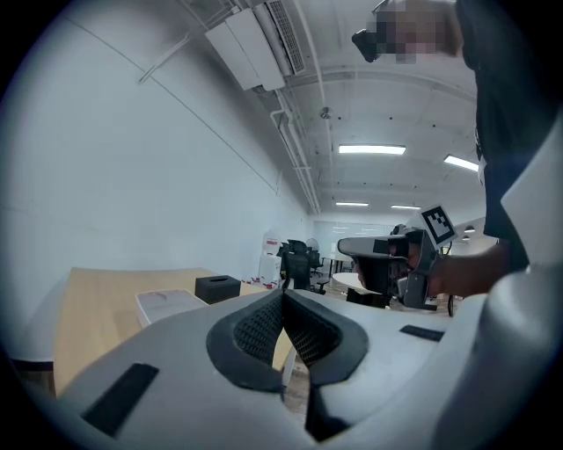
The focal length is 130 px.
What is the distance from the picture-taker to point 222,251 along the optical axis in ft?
4.64

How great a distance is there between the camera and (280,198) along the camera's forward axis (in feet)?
9.45

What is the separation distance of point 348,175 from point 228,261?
178.95 inches

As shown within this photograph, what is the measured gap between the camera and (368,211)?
15.754 feet

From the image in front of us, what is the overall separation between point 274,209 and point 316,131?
205.1 cm

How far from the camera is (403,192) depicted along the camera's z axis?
13.283 feet

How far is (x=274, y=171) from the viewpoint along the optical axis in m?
2.58

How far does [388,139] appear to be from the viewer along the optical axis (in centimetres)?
227.5

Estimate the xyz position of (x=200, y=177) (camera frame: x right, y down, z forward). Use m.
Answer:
(-0.768, -0.442, 1.085)

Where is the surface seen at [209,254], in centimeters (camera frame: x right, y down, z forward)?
(-74.6, 31.0, 124.8)

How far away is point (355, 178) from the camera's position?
432.3cm

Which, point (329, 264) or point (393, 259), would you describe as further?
point (329, 264)

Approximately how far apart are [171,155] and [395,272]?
4.513ft

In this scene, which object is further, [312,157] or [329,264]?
[329,264]

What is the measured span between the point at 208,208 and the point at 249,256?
98.1cm

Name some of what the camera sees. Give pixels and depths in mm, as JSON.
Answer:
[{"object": "box", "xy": [169, 305], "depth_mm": 295}]

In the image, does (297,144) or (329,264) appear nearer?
(297,144)

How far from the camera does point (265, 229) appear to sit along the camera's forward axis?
2.37 meters
